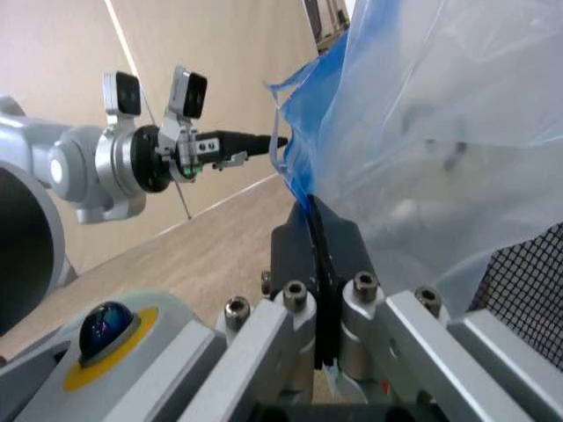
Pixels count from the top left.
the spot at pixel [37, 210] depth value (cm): 29.0
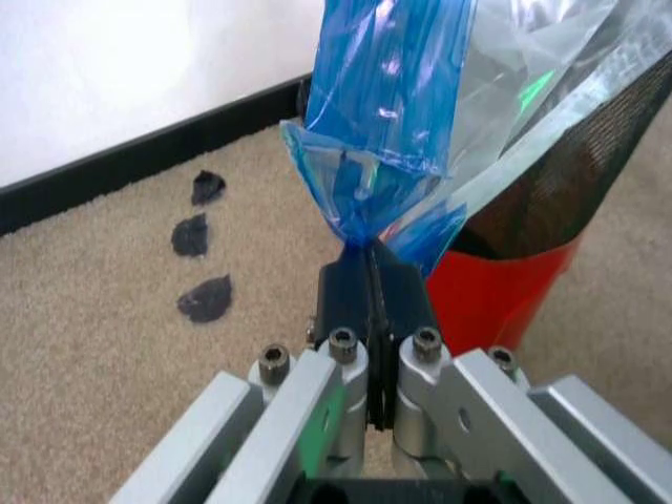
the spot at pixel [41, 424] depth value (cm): 32.3
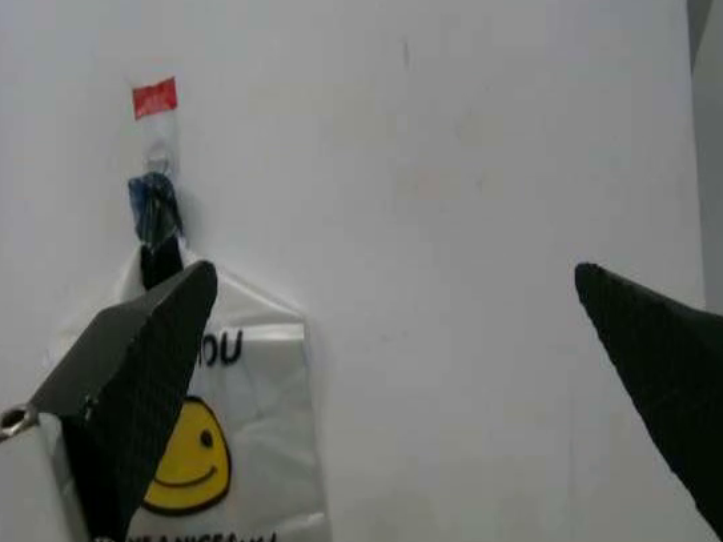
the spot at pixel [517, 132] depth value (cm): 40.7
